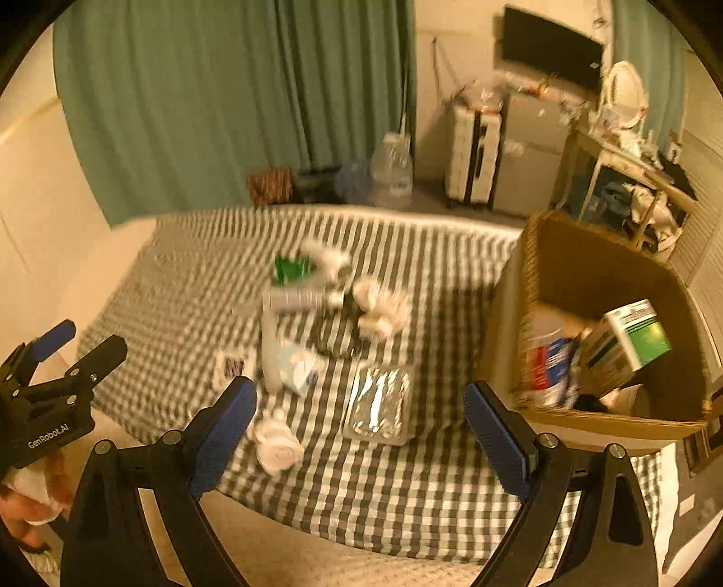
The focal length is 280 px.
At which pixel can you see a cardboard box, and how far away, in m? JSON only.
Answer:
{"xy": [583, 267], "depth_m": 0.273}

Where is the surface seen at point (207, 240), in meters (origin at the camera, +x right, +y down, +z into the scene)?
(-0.325, -0.132, 0.514)

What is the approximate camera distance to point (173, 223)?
1.827ft

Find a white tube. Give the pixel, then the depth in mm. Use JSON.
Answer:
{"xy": [298, 300], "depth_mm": 382}

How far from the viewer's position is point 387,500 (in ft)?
0.759

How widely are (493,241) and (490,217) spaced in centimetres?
133.5

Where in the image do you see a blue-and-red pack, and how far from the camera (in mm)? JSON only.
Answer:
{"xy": [548, 366], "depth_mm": 213}

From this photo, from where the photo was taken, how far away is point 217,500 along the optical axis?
8.81 inches

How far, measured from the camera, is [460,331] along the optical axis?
0.349 meters

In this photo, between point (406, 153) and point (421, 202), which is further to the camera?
point (421, 202)

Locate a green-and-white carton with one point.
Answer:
(637, 334)

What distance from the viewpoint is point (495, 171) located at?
1383mm

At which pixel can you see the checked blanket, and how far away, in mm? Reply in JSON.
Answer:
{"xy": [433, 473], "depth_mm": 244}

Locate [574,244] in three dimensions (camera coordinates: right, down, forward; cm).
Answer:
(25.7, -7.2, 25.9)

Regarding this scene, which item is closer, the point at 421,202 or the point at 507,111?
the point at 507,111

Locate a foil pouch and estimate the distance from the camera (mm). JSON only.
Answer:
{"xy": [379, 401], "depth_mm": 301}

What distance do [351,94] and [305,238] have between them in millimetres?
1734

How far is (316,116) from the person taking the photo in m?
1.712

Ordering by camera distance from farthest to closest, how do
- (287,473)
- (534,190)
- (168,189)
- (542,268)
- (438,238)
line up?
(534,190)
(168,189)
(438,238)
(542,268)
(287,473)

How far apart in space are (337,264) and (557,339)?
0.299 meters

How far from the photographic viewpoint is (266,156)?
1628 millimetres

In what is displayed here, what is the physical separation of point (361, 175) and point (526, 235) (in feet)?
4.812

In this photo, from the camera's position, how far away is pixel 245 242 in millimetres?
491
